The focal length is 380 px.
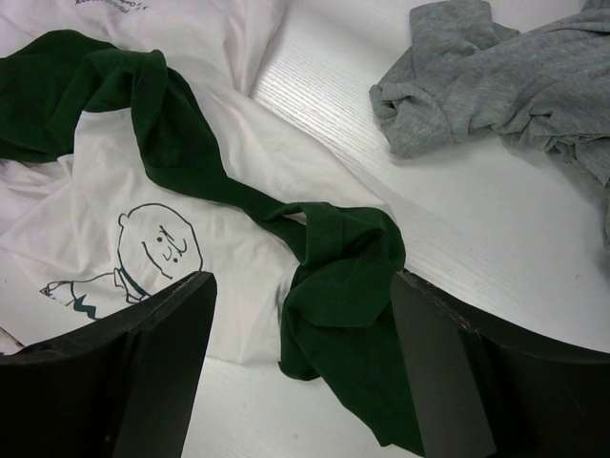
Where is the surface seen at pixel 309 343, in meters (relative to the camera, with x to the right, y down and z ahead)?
(0.006, 0.094, 0.303)

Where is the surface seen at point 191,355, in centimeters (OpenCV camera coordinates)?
(-3.6, 4.1, 12.1)

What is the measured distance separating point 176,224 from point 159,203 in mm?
25

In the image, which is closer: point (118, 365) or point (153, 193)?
point (118, 365)

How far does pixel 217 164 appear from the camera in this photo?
337 millimetres

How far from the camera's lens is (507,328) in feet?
0.278

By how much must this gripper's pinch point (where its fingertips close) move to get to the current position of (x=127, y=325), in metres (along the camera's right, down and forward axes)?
(-0.042, 0.003, -0.060)

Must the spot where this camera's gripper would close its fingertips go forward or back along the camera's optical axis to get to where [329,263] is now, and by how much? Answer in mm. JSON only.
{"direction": "forward", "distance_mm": 123}

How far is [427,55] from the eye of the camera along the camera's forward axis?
336 millimetres

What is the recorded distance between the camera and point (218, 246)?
33.6 centimetres

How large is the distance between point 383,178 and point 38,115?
0.333 m

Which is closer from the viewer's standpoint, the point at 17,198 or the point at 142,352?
the point at 142,352

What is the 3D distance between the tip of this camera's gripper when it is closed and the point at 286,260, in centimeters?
18.2

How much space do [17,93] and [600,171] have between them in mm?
515

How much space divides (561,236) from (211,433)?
36.6cm

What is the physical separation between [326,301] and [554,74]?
0.248 meters

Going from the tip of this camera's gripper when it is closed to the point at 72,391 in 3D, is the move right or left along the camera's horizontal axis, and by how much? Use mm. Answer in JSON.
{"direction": "left", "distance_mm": 38}

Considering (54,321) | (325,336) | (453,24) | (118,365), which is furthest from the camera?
(54,321)

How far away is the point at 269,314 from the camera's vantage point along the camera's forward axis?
31.7cm

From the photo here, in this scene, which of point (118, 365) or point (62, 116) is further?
point (62, 116)

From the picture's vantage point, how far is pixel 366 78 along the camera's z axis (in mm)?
352

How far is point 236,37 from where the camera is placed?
35.6 centimetres

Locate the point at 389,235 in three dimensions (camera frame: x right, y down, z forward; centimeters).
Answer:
(6.3, 0.6, 26.8)

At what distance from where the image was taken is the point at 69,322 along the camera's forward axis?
37.7cm

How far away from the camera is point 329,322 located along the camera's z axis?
0.269 meters

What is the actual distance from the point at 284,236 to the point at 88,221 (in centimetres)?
19.8

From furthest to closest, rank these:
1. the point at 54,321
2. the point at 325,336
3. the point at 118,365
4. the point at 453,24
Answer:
the point at 54,321 > the point at 453,24 > the point at 325,336 > the point at 118,365
